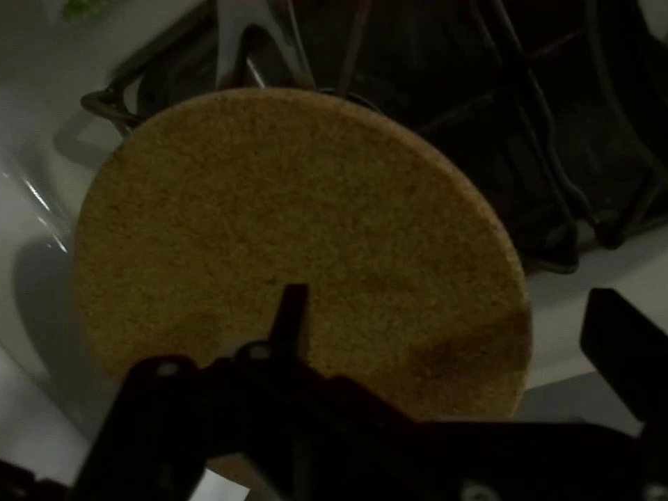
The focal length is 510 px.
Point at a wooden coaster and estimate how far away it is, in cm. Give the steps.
Pixel: (271, 188)
Edges: (80, 216), (523, 277)
Apparent size = sqrt((523 - 80)**2 + (277 - 216)**2) = 447 px
Real size ~ 16.6 cm
Distance = focal length * real size / apparent size = 510 * 16.6 / 447 = 18.9 cm
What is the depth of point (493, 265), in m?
0.17
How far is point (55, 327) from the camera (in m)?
0.33
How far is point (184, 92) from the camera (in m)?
0.31
